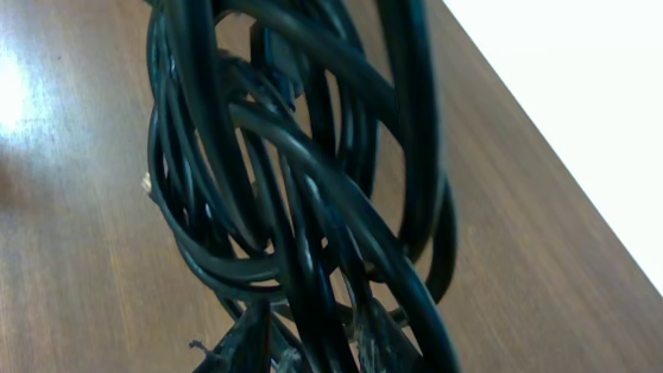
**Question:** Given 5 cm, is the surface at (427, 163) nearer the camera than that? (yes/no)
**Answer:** No

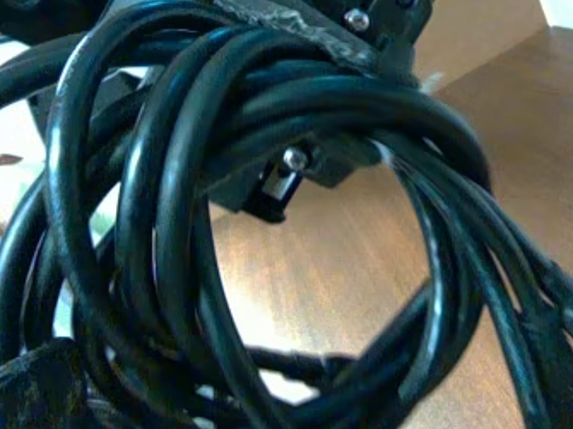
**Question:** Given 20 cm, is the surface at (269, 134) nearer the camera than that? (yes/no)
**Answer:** Yes

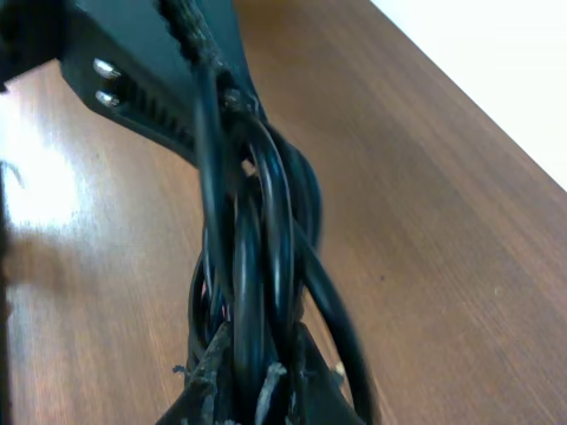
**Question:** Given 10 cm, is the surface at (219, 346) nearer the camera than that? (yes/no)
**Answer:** Yes

